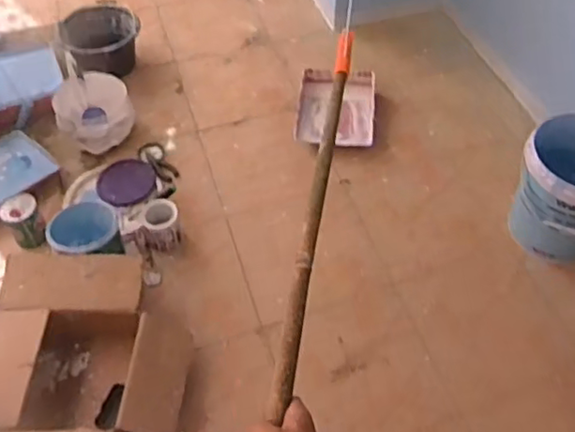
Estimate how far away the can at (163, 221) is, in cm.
181.8
